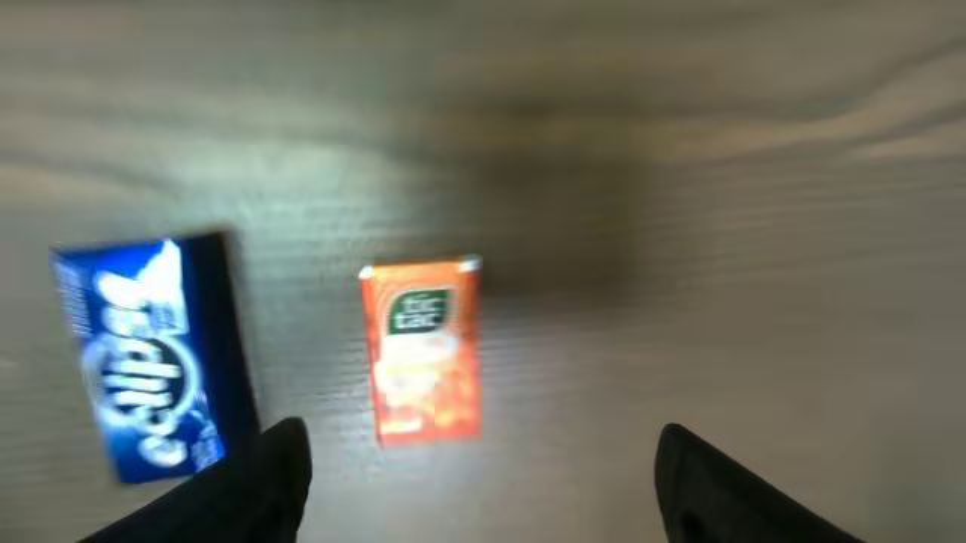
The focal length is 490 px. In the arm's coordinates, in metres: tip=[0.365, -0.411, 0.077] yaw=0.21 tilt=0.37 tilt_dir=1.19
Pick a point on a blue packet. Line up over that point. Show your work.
Blue packet: at (151, 362)
Going straight down, the gripper lands at: (443, 350)
Offset right in the picture: about -0.088 m
Offset up in the picture: about 0.000 m
Picture right, in the arm's axes = (cos(yaw), sin(yaw)) = (cos(0.21), sin(0.21)) = (0.978, 0.208)
Picture up, in the arm's axes = (-sin(yaw), cos(yaw)) = (-0.208, 0.978)
Move = offset right * picture right + offset up * picture up = -0.088 * (0.978, 0.208) + 0.000 * (-0.208, 0.978) = (-0.086, -0.018) m
Target = tip + move = (0.365, -0.411) + (-0.086, -0.018) = (0.279, -0.429) m
Distance to move = sqrt((-0.086)^2 + (-0.018)^2) = 0.088 m
Already lined up (within 0.02 m)? 0.088 >= 0.02, so no
